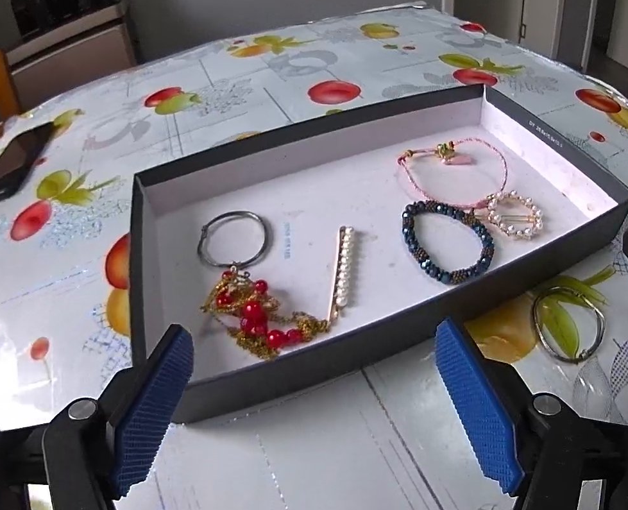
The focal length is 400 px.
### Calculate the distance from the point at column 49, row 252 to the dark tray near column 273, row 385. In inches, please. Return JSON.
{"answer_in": 9.0}

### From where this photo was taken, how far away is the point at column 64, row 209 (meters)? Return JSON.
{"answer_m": 0.307}

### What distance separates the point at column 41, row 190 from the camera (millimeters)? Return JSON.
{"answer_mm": 335}

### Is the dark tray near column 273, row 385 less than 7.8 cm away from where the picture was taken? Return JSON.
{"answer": false}

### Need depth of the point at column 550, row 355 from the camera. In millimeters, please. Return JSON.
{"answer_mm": 176}

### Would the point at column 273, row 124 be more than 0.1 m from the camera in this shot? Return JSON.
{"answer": true}

